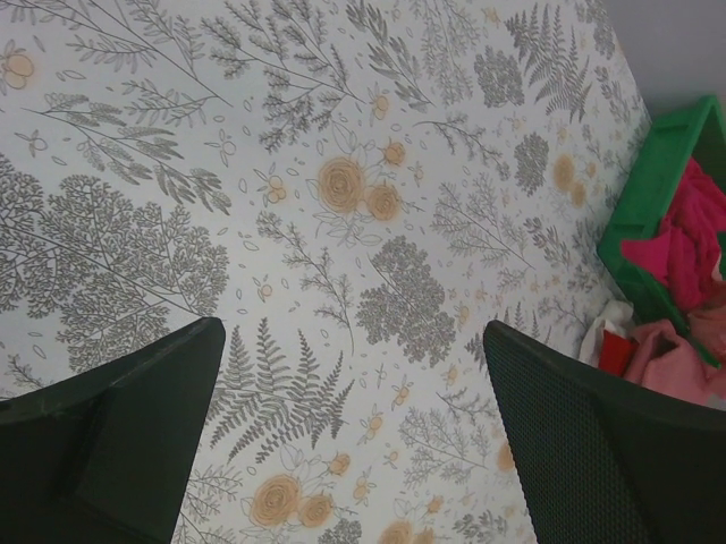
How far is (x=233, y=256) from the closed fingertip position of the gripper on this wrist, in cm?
15.7

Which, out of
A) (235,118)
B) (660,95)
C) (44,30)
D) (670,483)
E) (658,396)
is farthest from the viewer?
(660,95)

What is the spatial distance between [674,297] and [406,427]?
383 millimetres

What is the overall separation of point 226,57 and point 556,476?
27.1 centimetres

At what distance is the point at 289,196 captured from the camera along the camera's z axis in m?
0.300

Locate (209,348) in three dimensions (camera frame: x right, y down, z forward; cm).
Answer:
(-4.5, 2.3, 13.8)

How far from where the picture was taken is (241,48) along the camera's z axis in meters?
0.268

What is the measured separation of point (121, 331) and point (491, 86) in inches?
14.08

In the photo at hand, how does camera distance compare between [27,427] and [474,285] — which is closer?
[27,427]

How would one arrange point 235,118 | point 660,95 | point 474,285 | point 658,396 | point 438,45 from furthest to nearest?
point 660,95 → point 474,285 → point 438,45 → point 235,118 → point 658,396

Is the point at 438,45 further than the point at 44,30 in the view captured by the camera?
Yes

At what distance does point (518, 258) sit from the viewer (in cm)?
45.5

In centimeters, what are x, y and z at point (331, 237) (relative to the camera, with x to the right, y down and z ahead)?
(-1.6, -2.8, 32.4)

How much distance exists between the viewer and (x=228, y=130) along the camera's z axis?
0.271 meters

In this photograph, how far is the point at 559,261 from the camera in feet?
1.633

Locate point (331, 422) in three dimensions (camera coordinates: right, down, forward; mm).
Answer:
(-17, 114, 347)

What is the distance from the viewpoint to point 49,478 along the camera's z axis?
6.7 cm

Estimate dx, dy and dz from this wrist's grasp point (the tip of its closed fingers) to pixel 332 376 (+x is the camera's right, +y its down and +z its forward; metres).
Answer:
(-0.015, 0.059, 0.192)

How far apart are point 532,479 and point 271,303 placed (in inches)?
8.70

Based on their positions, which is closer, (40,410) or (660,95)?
(40,410)

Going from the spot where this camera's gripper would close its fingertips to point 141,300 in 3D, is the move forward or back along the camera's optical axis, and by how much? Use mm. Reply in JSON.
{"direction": "forward", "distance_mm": 106}

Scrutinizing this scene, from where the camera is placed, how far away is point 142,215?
25.0cm

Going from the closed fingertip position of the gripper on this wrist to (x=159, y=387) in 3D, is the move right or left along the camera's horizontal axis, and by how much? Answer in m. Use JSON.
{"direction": "left", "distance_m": 0.044}

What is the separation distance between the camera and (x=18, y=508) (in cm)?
6.4

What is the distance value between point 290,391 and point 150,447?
0.743ft

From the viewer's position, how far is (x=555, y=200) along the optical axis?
0.477m

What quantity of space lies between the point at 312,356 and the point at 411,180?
15.9cm
